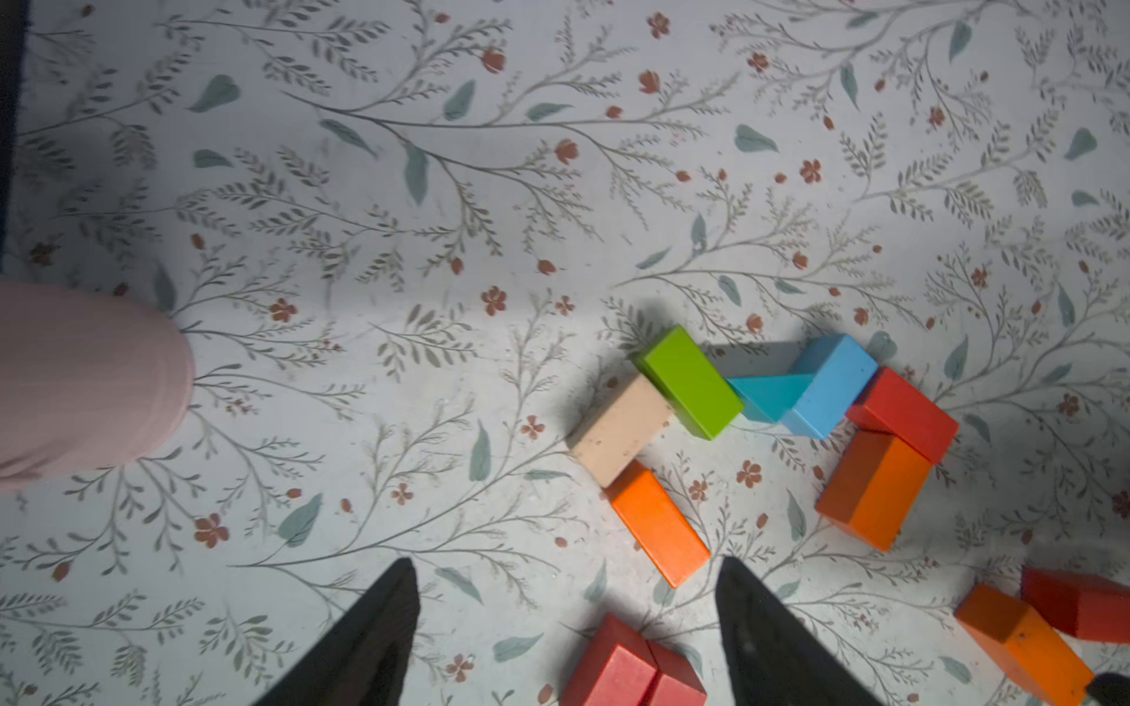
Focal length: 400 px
will need to grip the green block at (672,363), how wide is it
=> Approx. 31 millimetres.
How far should the jaws open to grab the tan block at (633,415)?
=> Approx. 32 millimetres.
Distance of the blue brick at (771,395) from the lens?
=> Approx. 233 millimetres.
please estimate depth for the green block at (672,363)
=> Approx. 228 millimetres.
In this picture, how far from the camera is the orange wooden brick at (645,508)?
=> Approx. 221 millimetres.
What's the z-distance of the tan block at (633,415) from the camera?
=> Approx. 224 millimetres.
